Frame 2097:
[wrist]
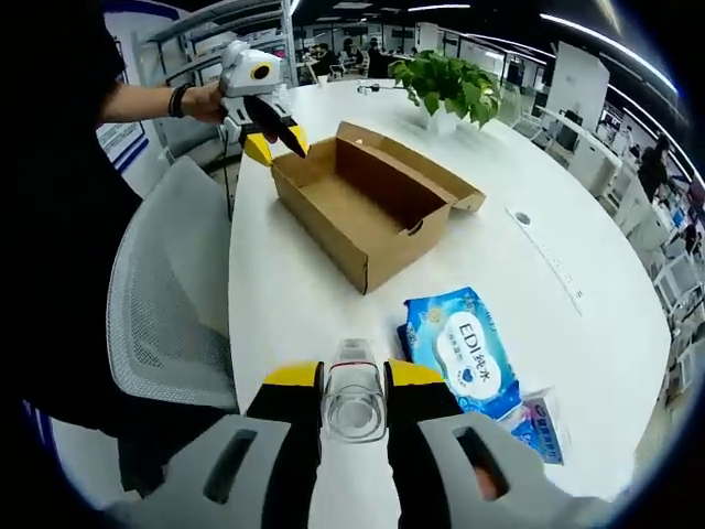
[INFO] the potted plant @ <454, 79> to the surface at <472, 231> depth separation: 8.0 centimetres.
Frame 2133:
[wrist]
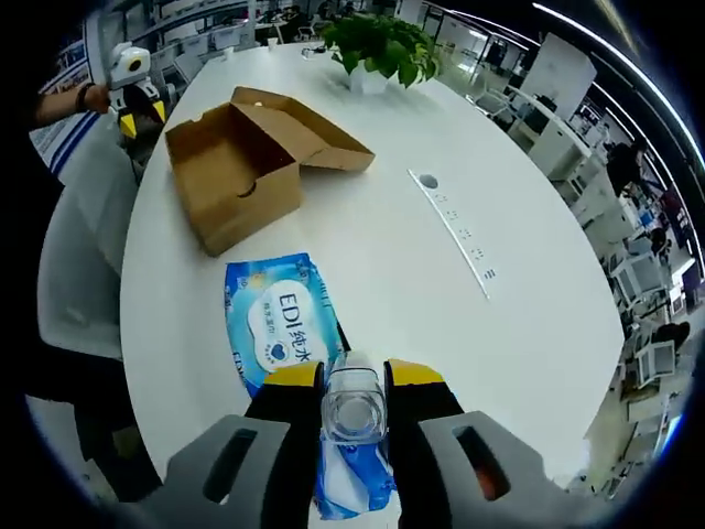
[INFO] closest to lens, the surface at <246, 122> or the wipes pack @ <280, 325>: The wipes pack @ <280, 325>.
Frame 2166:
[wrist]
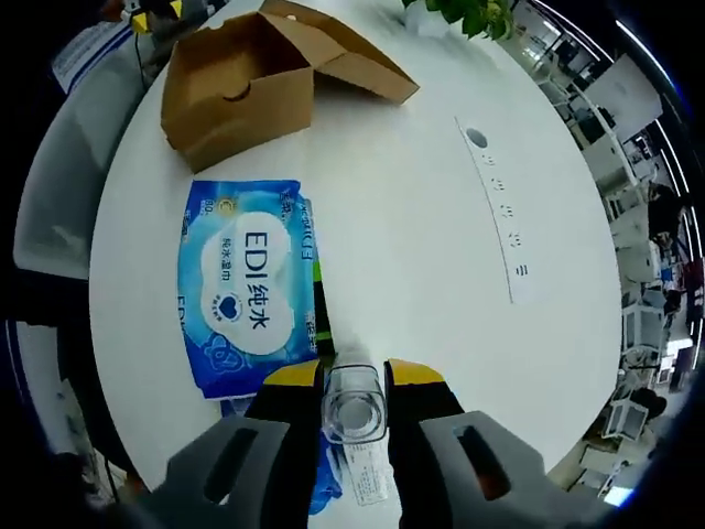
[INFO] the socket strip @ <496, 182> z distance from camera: 27.5 centimetres.
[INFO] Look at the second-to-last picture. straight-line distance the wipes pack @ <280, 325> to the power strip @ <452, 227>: 31.1 centimetres.
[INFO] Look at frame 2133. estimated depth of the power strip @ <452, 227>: 37.1 centimetres.
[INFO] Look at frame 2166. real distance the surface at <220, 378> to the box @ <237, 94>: 23.9 centimetres.
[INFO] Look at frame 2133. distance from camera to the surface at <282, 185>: 28.0 centimetres.
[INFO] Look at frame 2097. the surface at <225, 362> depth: 26.8 centimetres.
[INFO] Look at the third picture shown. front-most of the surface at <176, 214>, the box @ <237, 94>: The box @ <237, 94>.
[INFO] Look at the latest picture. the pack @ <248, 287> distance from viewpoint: 16.0 centimetres.
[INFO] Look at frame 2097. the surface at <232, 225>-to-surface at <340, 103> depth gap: 49.9 centimetres.
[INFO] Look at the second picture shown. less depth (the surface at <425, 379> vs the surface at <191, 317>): The surface at <425, 379>.
